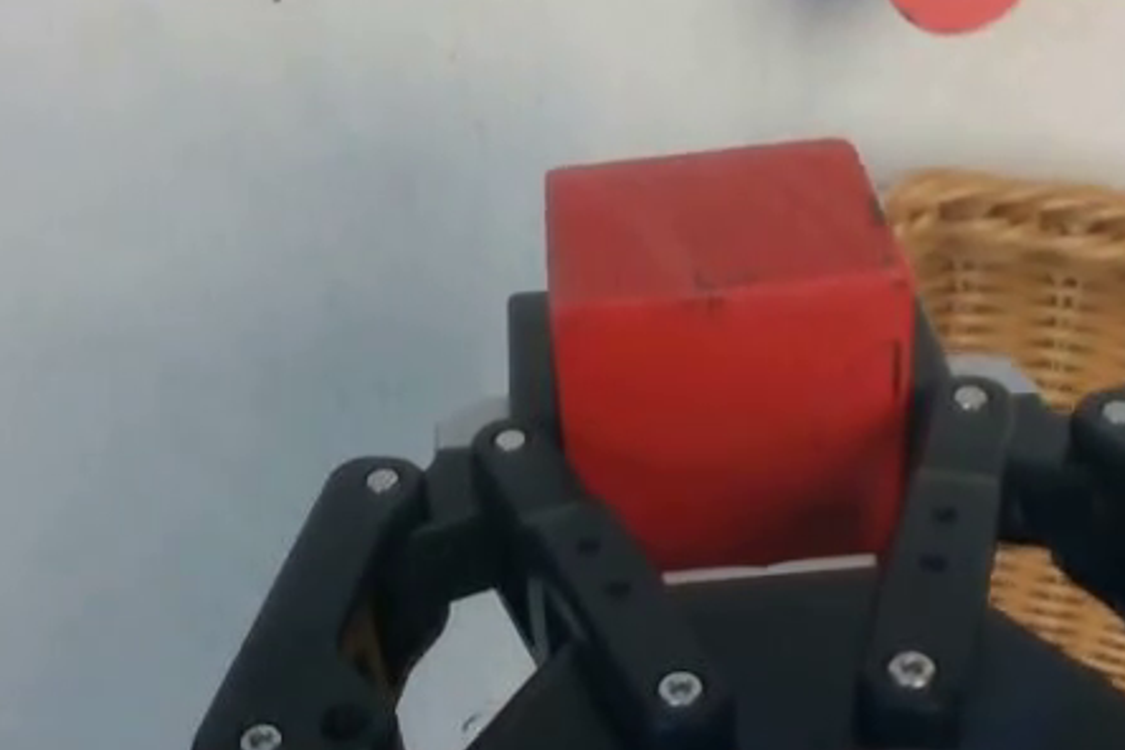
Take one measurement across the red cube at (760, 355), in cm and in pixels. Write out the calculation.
Real span ~ 4.2 cm
Endpoints: (557, 374), (912, 341)
Apparent span = sqrt((912 - 557)**2 + (374 - 341)**2) = 357 px
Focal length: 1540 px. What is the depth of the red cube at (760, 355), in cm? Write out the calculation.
Distance = focal length * real span / apparent span = 1540 * 4.2 / 357 = 18.1 cm
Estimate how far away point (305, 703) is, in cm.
15.4
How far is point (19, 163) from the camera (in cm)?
39.0
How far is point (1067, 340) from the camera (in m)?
0.40
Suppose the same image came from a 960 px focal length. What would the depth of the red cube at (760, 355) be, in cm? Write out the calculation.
Distance = focal length * real span / apparent span = 960 * 4.2 / 357 = 11.3 cm
